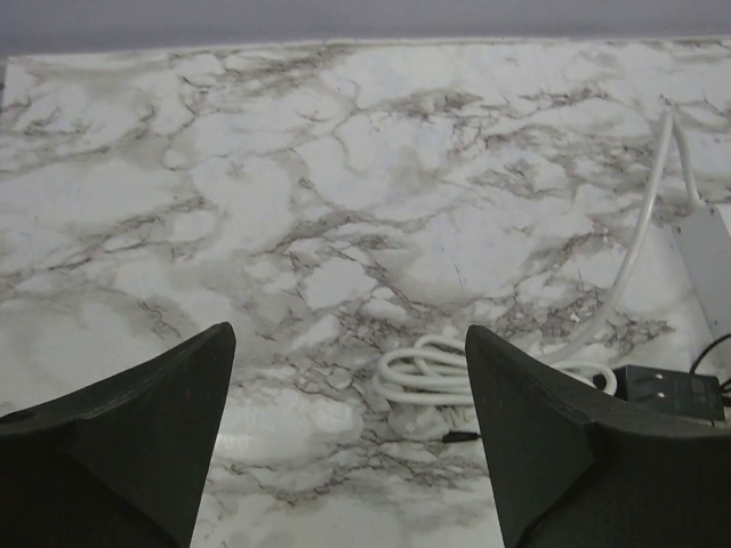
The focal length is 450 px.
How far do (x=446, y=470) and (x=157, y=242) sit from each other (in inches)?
11.17

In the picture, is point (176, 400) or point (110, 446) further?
point (176, 400)

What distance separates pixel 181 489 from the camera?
0.104 metres

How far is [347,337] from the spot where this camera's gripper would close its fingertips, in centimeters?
20.2

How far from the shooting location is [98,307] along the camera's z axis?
33.4cm

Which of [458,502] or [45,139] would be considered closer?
[458,502]

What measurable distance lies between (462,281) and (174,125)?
28.8 cm

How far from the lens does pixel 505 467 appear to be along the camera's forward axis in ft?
0.339

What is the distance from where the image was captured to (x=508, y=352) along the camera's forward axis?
0.115 meters

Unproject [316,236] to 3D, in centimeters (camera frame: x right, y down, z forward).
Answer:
(-4.4, -3.6, 37.5)

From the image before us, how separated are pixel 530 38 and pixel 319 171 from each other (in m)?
0.293

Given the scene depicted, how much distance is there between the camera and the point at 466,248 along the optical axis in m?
0.388

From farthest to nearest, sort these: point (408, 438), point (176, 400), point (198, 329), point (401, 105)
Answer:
point (401, 105), point (198, 329), point (408, 438), point (176, 400)

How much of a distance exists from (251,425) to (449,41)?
1.384 feet

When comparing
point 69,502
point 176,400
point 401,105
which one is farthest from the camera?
point 401,105

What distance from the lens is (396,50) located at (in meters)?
0.457

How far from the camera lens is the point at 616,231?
1.356ft

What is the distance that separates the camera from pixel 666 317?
1.275 feet

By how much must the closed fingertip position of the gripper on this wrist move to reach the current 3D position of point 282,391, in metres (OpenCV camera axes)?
(-0.057, 0.063, 0.180)

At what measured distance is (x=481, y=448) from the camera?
0.332 meters

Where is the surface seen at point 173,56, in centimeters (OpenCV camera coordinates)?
(-18.6, -21.2, 42.1)

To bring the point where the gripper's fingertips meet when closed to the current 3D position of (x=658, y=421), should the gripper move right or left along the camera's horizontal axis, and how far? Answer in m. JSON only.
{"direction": "right", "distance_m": 0.053}

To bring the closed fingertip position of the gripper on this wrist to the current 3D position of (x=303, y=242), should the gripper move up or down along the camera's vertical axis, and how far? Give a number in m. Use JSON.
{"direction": "up", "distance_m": 0.049}

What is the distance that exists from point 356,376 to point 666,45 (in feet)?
1.706

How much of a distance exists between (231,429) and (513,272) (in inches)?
10.19

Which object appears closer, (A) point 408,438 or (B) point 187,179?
(A) point 408,438

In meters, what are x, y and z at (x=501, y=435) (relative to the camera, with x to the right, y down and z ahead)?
(0.032, 0.037, 0.106)
